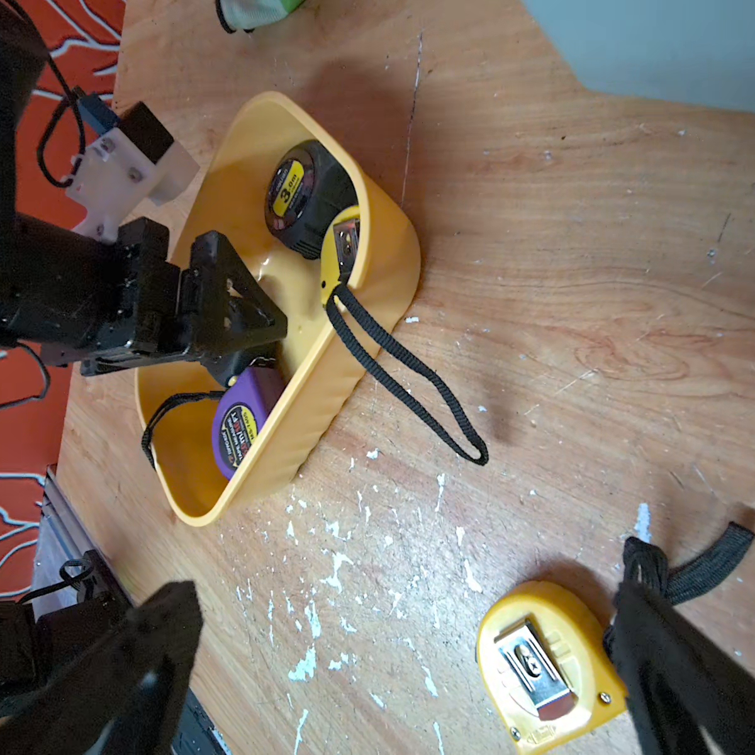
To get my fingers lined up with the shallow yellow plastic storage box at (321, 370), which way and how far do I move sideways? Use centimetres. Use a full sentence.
The off-center distance of the shallow yellow plastic storage box at (321, 370) from the gripper centerline is 5.1 cm to the left.
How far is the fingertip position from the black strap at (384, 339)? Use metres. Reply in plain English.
Straight-line range from the fingertips to the black strap at (384, 339): 0.122 m.
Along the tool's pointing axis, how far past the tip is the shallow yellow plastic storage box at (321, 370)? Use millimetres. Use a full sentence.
Projected onto the approach axis, the distance from the fingertips to the shallow yellow plastic storage box at (321, 370) comes to 143 mm.
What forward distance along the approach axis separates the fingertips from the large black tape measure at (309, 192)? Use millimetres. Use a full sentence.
The forward offset of the large black tape measure at (309, 192) from the gripper's fingertips along the gripper's axis is 222 mm.
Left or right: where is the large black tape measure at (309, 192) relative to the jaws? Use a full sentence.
Relative to my fingers, the large black tape measure at (309, 192) is on my left.
